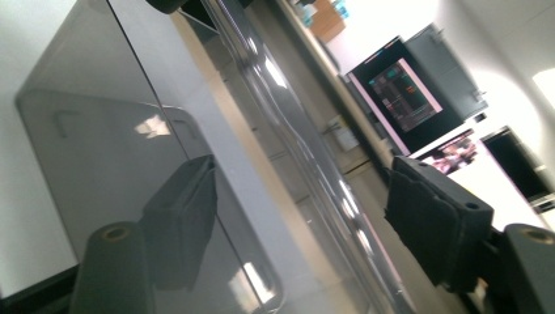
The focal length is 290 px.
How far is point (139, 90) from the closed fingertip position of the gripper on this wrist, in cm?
7.9

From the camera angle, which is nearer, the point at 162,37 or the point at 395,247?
the point at 162,37

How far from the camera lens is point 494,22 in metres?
3.112

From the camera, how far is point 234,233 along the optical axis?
0.266m

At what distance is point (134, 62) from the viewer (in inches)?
4.96

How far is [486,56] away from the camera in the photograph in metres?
3.269

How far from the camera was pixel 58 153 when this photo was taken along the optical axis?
0.507 feet

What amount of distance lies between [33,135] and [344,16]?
168.35 inches

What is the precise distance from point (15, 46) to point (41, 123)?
7.9 cm

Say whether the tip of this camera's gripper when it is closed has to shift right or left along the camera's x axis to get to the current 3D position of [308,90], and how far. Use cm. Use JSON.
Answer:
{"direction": "right", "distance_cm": 14.9}

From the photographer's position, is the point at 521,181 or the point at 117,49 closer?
the point at 117,49

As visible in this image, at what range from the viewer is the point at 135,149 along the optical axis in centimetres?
12.8

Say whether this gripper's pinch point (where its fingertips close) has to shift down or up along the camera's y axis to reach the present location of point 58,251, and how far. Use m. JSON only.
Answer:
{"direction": "down", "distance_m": 0.044}

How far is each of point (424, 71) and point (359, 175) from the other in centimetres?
70.1

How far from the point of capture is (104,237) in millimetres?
61

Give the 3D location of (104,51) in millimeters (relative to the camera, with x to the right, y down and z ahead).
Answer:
(-82, -50, 135)

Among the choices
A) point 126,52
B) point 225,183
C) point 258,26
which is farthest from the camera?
point 258,26

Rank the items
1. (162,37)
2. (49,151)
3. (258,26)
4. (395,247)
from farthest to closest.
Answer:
(258,26), (395,247), (162,37), (49,151)

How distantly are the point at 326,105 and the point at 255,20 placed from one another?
61.0 cm

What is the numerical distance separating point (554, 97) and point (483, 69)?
2.388ft

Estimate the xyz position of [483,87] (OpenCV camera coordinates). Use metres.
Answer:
(2.423, -0.814, 3.306)

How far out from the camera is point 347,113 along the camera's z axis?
102.8 centimetres

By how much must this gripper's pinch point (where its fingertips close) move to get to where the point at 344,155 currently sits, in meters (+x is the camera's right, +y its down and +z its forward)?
(0.328, -0.013, 1.300)

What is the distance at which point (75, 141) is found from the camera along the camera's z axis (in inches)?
5.82

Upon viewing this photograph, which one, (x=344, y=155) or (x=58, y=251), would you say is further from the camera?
(x=344, y=155)

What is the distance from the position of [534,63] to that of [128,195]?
4.164 m

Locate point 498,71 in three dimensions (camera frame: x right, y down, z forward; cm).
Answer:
(253.7, -97.7, 323.6)
